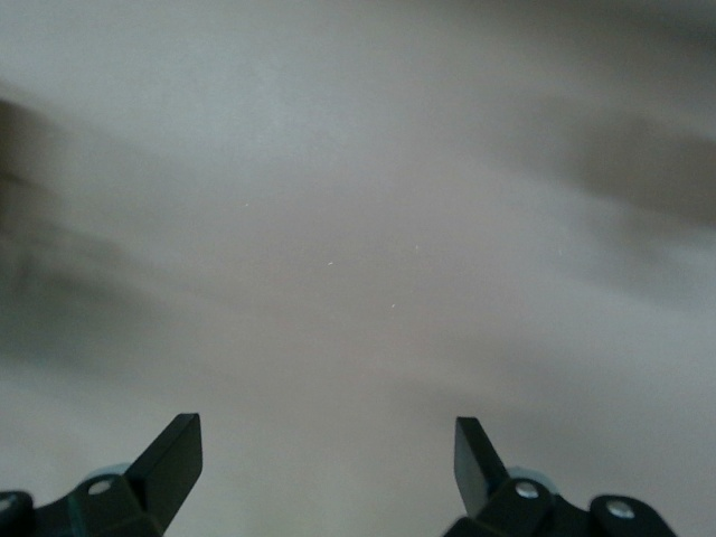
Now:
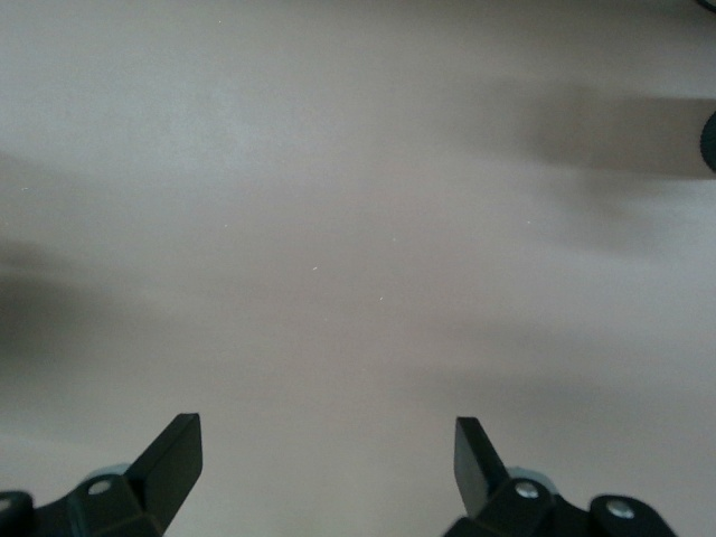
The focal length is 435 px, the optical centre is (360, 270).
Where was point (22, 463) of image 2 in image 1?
[6, 411]
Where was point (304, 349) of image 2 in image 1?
[307, 344]
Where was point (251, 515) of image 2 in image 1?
[225, 502]
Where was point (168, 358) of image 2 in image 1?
[167, 330]
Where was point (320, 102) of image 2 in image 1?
[364, 92]
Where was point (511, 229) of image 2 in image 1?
[541, 256]
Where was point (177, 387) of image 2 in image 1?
[171, 361]
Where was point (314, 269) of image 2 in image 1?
[330, 263]
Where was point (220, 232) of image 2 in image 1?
[240, 210]
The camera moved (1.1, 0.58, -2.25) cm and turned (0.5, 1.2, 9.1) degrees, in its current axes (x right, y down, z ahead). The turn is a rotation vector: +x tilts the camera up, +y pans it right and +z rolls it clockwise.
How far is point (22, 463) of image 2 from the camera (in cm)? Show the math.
In image 1: (6, 411)
Lens distortion: small
With the camera's turn undone = (6, 411) rotated by (-0.5, -1.2, -9.1) degrees = (17, 474)
Shift in y = 474 - 463 = 11 px
Pixels from centre = 474 - 270 = 204 px
Depth = (focal length · move down - pixels from centre · move ahead) / shift = (435 · 0.58 - 204 · (-2.25)) / 11 = (252.3 - (-459)) / 11 = 711.3 / 11 = 64.7 cm
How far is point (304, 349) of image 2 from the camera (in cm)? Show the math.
In image 1: (307, 344)
Lens distortion: small
With the camera's turn undone = (307, 344) rotated by (-0.5, -1.2, -9.1) degrees = (310, 356)
Shift in y = 356 - 349 = 7 px, too small to triangulate
Depth ≈ 59.6 cm
